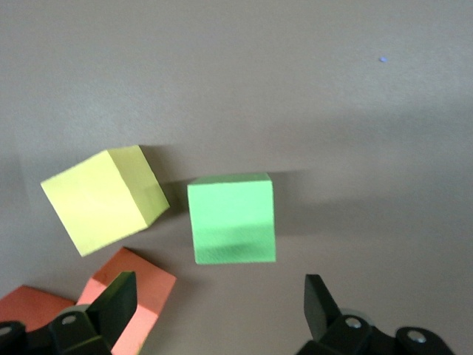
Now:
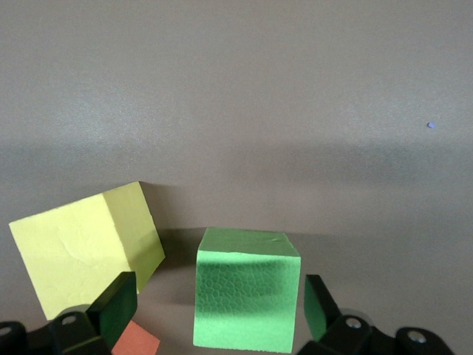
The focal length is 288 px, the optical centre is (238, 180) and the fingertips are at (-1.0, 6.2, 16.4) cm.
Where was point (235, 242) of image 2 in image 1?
[221, 180]
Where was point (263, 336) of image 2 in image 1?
[250, 249]
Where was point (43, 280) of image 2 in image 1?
[73, 225]
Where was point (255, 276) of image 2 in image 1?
[237, 201]
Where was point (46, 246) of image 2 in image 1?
[71, 198]
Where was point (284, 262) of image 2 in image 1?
[258, 187]
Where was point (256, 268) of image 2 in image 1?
[237, 195]
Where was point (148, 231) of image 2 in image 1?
[151, 183]
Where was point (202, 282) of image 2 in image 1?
[196, 211]
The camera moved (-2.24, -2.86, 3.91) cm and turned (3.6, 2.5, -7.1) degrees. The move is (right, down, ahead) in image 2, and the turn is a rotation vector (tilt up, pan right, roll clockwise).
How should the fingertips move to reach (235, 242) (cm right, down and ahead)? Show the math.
In image 1: (221, 180)
Lens distortion: small
Corrected for the turn = (221, 180) rotated by (-3.6, -2.5, 7.1) degrees = (207, 195)
Parallax in y = 195 - 242 = -47 px
Pixels from centre = 195 - 180 = 15 px
Depth = (focal length * move down - pixels from centre * move ahead) / parallax = (288 * (-2.86) - 15 * 3.91) / (-47) = (-823.68 - 58.65) / (-47) = -882.33 / (-47) = 18.8 cm
Right of the camera = (x - centre x) * depth / focal length = (235 - 238) * 18.8 / 288 = -0.2 cm
Down from the camera = (y - centre y) * depth / focal length = (242 - 180) * 18.8 / 288 = 4.0 cm
From the fingertips = (right, down, depth) - fingertips = (-0.2, 4.0, 18.8) - (-1.0, 6.2, 16.4) = (0.8, -2.2, 2.4) cm
Between the fingers? no
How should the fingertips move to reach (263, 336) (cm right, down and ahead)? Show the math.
In image 1: (250, 249)
Lens distortion: small
Corrected for the turn = (250, 249) rotated by (-3.6, -2.5, 7.1) degrees = (228, 269)
Parallax in y = 269 - 336 = -67 px
Pixels from centre = 269 - 180 = 89 px
Depth = (focal length * move down - pixels from centre * move ahead) / parallax = (288 * (-2.86) - 89 * 3.91) / (-67) = (-823.68 - 347.99) / (-67) = -1171.67 / (-67) = 17.5 cm
Right of the camera = (x - centre x) * depth / focal length = (263 - 238) * 17.5 / 288 = 1.5 cm
Down from the camera = (y - centre y) * depth / focal length = (336 - 180) * 17.5 / 288 = 9.5 cm
From the fingertips = (right, down, depth) - fingertips = (1.5, 9.5, 17.5) - (-1.0, 6.2, 16.4) = (2.5, 3.3, 1.1) cm
Between the fingers? no
